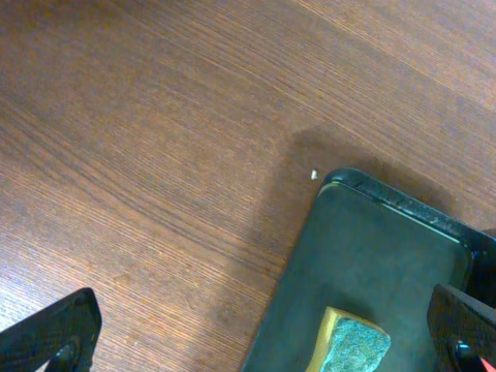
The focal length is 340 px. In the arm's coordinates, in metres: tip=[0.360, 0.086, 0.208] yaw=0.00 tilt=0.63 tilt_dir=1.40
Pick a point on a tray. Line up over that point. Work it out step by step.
Tray: pixel (381, 247)
Spot straight below the gripper: (234, 262)
Gap right in the image: about 0.142 m
Gap up in the image: about 0.014 m
Image right, in the arm's axes = (cos(yaw), sin(yaw)) = (cos(0.00), sin(0.00)) = (1.000, 0.000)
Image up, in the arm's axes = (-sin(yaw), cos(yaw)) = (0.000, 1.000)
Move = gap right * image right + gap up * image up = 0.142 * (1.000, 0.000) + 0.014 * (0.000, 1.000) = (0.142, 0.014) m
New position = tip + move = (0.360, 0.086) + (0.142, 0.014) = (0.502, 0.100) m
Length of the move = sqrt(0.142^2 + 0.014^2) = 0.143 m
Lined up already (within 0.02 m)? 0.143 >= 0.02, so no
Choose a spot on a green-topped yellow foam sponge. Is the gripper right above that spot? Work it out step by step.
Green-topped yellow foam sponge: pixel (353, 342)
Spot straight below the gripper: (234, 262)
Gap right in the image: about 0.101 m
Gap up in the image: about -0.065 m
Image right, in the arm's axes = (cos(yaw), sin(yaw)) = (cos(0.00), sin(0.00)) = (1.000, 0.000)
Image up, in the arm's axes = (-sin(yaw), cos(yaw)) = (0.000, 1.000)
Move = gap right * image right + gap up * image up = 0.101 * (1.000, 0.000) + (-0.065) * (0.000, 1.000) = (0.101, -0.065) m
New position = tip + move = (0.360, 0.086) + (0.101, -0.065) = (0.461, 0.021) m
Length of the move = sqrt(0.101^2 + (-0.065)^2) = 0.120 m
Lined up (within 0.02 m)? 0.120 >= 0.02, so no
